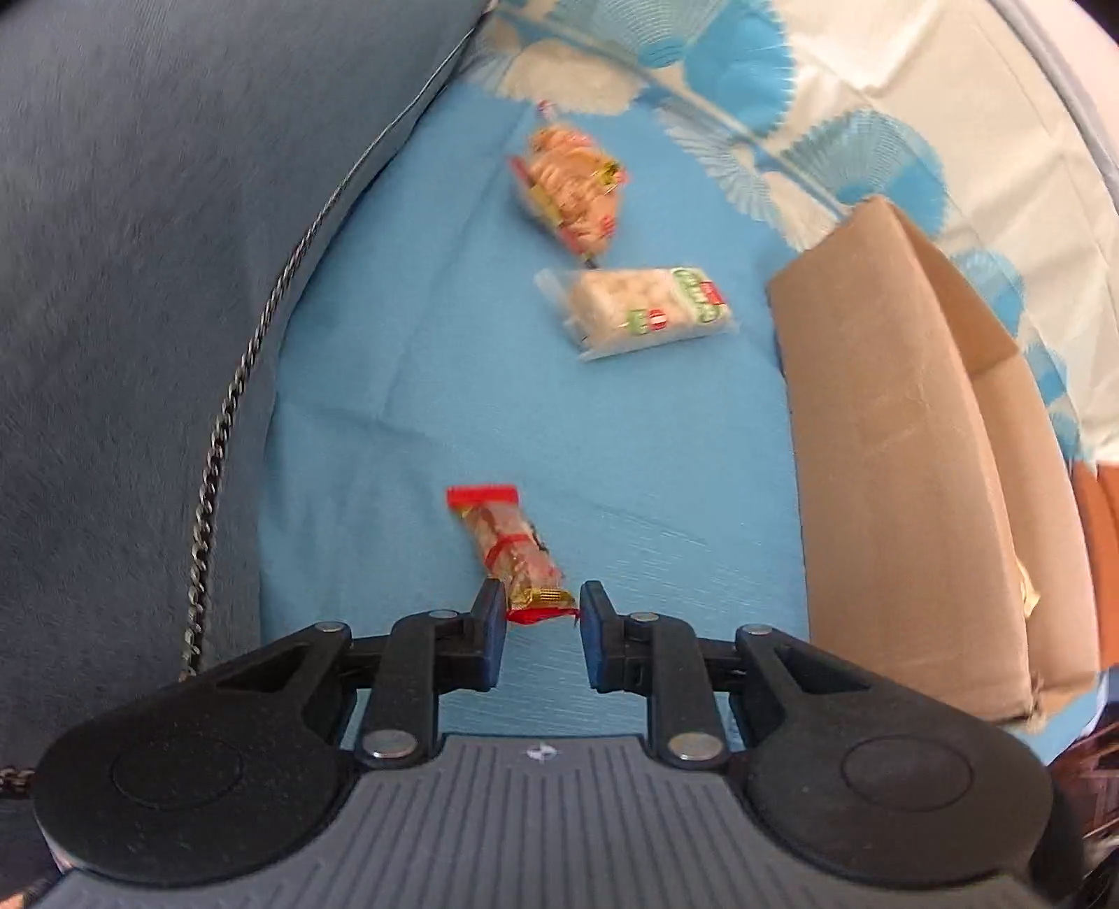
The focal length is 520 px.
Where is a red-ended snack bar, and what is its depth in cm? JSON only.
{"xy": [515, 553], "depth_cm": 16.3}
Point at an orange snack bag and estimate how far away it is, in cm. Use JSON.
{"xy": [571, 189], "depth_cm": 26.4}
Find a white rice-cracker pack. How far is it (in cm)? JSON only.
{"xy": [640, 311], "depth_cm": 25.6}
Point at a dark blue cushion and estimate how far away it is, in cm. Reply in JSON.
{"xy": [154, 210], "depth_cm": 7.4}
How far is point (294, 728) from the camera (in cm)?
5.8
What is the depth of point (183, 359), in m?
0.107
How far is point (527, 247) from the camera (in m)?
0.281
